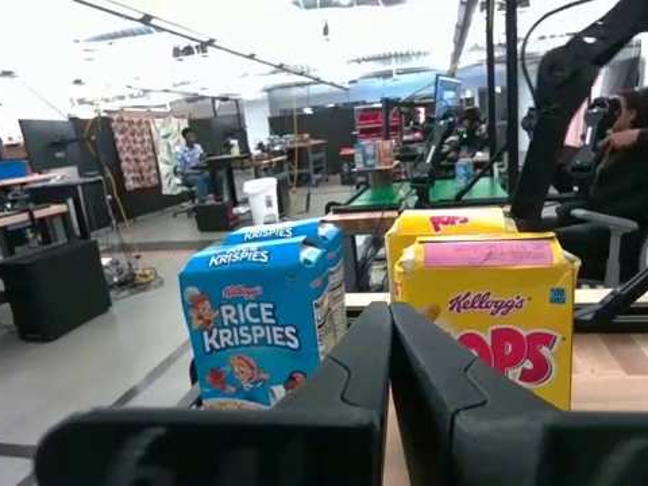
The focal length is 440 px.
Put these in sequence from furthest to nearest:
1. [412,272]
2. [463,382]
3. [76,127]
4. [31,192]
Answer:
[76,127] > [31,192] > [412,272] > [463,382]

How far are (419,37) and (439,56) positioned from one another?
1.064 ft

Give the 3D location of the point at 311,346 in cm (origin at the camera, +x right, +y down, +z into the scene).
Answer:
(-0.6, 5.5, 23.2)

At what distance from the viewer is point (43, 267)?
318.7 cm

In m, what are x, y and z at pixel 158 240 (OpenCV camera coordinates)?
(-2.012, -0.024, 5.483)

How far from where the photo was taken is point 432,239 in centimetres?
20.3

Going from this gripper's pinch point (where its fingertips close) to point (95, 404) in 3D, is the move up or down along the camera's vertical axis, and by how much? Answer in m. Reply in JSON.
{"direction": "down", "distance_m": 0.831}

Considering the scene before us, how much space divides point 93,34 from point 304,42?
2.34 meters

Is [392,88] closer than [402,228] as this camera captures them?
No

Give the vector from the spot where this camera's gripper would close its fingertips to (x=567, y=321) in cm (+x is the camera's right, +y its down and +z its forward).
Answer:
(9.0, 1.5, 7.7)

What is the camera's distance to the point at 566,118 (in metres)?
0.56

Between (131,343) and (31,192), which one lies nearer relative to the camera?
(131,343)

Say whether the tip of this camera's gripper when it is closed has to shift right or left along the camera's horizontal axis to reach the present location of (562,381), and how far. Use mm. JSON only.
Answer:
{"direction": "right", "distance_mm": 91}

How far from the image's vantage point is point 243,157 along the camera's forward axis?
18.404 ft

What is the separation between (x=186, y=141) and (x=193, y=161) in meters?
0.25

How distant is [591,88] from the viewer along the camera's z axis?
54.2 cm

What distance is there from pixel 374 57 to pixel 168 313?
3.68m

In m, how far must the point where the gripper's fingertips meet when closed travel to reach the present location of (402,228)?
0.16

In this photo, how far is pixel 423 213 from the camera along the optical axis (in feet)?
0.91

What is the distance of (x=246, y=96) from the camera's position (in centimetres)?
545.4

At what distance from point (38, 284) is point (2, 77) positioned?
9.960 ft

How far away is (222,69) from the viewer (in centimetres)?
531.5

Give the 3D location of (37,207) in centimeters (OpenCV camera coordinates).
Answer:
(-219.5, -27.4, 348.0)

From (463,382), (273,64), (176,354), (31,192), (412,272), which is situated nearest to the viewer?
(463,382)

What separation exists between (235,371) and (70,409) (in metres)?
2.58

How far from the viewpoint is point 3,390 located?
2.63m
